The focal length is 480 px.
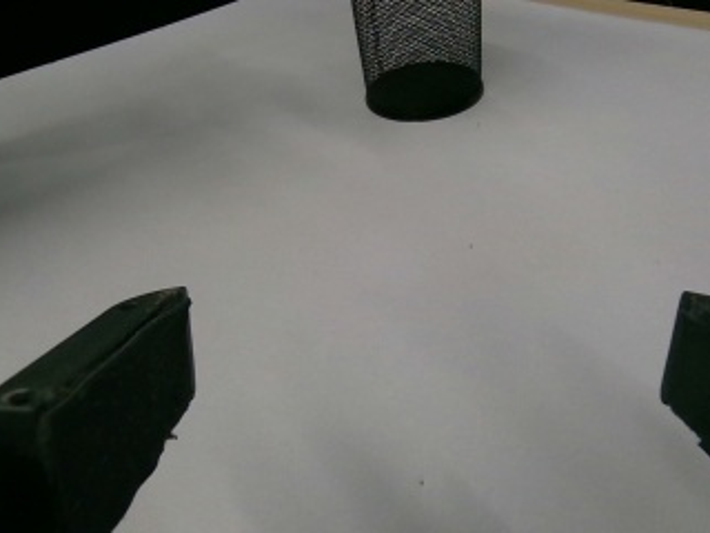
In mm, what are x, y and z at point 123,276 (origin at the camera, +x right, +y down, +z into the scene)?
(-119, 5, 253)

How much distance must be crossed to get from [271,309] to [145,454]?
142 millimetres

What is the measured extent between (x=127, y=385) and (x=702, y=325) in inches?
3.48

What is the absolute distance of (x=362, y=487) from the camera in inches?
6.06

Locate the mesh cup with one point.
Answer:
(420, 56)

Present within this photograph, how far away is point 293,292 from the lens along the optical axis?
0.728 feet

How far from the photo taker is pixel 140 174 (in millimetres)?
325

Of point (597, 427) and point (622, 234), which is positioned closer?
point (597, 427)

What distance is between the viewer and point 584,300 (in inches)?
7.39

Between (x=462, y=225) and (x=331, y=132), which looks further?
(x=331, y=132)

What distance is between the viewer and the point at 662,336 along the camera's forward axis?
170 millimetres

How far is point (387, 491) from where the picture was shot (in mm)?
151

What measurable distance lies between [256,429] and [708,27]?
40.6 cm

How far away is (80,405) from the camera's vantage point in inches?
2.44

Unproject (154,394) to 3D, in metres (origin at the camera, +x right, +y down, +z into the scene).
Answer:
(-0.032, 0.020, 0.077)

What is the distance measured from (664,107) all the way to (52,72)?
55.9cm

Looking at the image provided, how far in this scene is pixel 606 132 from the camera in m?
0.266

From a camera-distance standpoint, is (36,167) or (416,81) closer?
(416,81)
